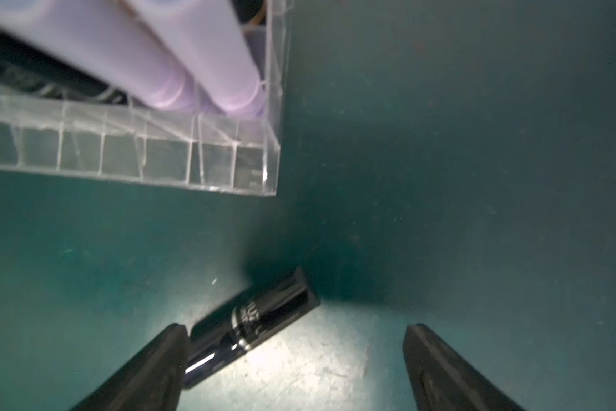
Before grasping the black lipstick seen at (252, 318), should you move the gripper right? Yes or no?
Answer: no
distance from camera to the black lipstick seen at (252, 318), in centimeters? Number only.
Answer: 11.6
